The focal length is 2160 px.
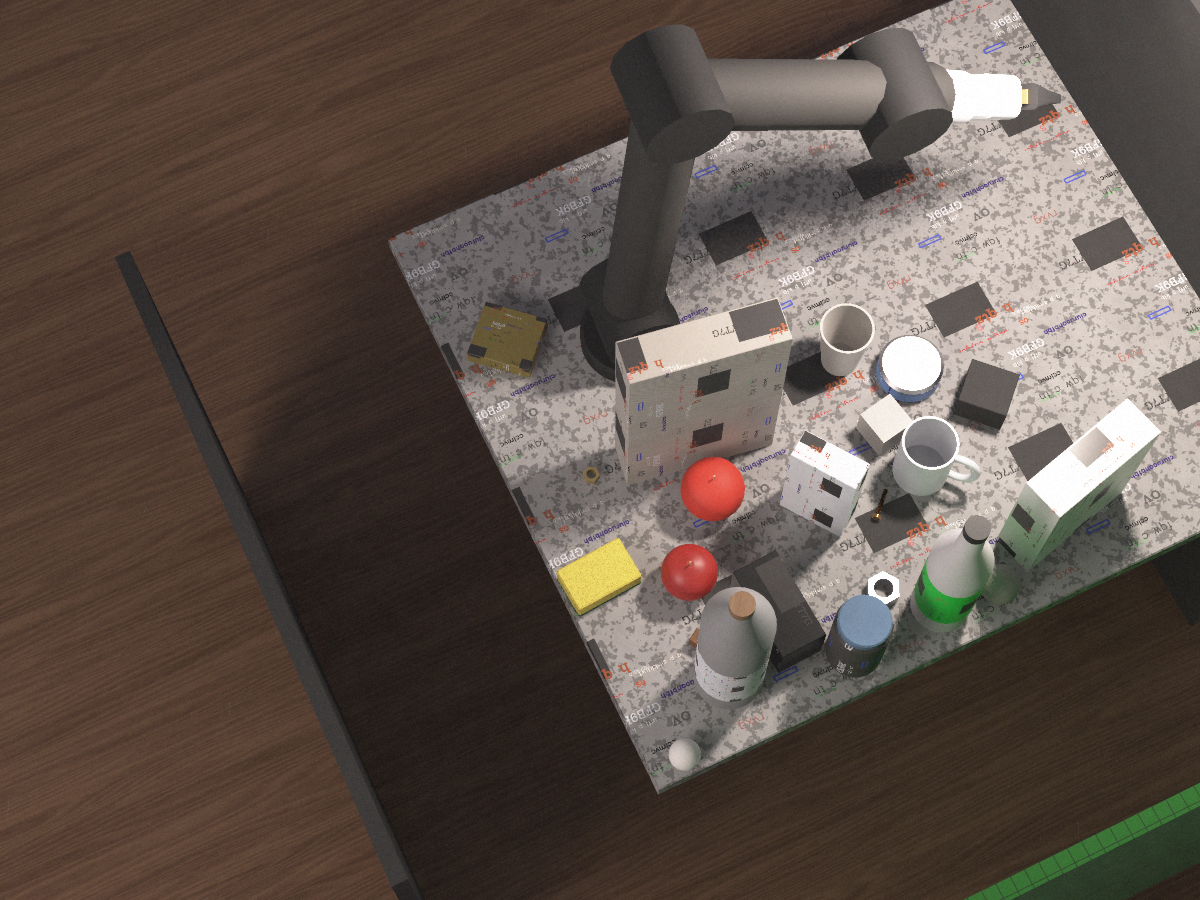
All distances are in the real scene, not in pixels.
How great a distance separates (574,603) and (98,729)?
1.016m

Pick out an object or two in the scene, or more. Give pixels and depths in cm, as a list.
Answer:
- box (1077, 484): 256.7 cm
- ball (684, 754): 263.1 cm

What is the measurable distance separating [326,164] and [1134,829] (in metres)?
2.050

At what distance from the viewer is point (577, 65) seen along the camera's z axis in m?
3.769

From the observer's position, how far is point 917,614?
2.714 meters

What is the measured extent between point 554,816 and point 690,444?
0.832 metres

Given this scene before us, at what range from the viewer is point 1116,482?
2671 mm

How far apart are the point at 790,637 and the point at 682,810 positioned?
74.0 centimetres

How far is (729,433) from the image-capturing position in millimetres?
2728

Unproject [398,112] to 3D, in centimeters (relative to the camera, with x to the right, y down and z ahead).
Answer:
(-34.9, -58.4, 373.8)

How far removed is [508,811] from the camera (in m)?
3.306

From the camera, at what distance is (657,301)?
269.9cm

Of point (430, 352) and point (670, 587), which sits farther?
point (430, 352)

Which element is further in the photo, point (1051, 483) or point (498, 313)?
point (498, 313)

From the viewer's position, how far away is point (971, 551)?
2491mm

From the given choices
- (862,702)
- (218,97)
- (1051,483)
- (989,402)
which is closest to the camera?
(1051,483)

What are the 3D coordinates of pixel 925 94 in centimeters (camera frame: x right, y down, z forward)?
(35.7, -39.0, 237.2)

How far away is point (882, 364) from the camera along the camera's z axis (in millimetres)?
2817
